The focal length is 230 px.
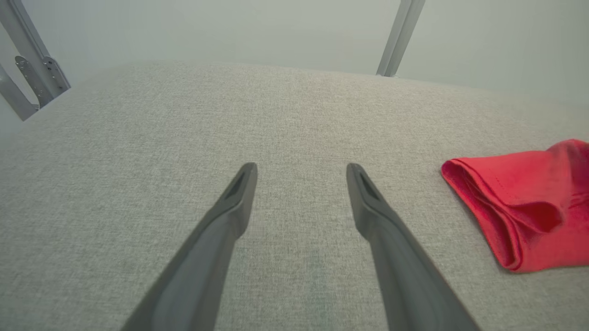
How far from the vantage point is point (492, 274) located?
0.147 m

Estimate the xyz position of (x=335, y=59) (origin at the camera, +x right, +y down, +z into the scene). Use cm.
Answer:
(12.1, -29.6, 67.0)

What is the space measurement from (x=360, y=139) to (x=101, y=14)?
2.395 ft

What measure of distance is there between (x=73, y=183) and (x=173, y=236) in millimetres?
100

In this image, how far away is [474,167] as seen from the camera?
18.6 centimetres

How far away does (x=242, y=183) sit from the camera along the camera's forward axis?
9.3cm

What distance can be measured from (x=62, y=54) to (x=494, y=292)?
981mm

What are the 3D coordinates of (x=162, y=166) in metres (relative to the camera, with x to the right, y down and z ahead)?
(-0.110, 0.007, 0.183)

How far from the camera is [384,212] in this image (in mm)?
77

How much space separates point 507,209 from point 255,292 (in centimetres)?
18.7

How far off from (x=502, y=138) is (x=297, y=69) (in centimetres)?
29.3

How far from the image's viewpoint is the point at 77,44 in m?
0.578

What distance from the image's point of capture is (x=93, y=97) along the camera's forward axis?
260mm

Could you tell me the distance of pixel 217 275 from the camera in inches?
2.71

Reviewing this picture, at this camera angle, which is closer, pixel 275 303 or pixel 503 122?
pixel 275 303

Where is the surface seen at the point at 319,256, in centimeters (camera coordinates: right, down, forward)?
(1.6, 6.4, 14.5)

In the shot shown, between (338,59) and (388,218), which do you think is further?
(338,59)

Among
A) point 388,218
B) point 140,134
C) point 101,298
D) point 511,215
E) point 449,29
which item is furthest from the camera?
point 449,29

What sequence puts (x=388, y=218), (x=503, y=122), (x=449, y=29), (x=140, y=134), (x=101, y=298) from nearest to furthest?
(x=388, y=218), (x=101, y=298), (x=140, y=134), (x=503, y=122), (x=449, y=29)

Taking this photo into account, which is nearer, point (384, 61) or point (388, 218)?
point (388, 218)

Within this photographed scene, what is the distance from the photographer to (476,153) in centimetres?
23.2

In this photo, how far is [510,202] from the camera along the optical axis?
0.162 meters

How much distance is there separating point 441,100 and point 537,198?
19.9 cm
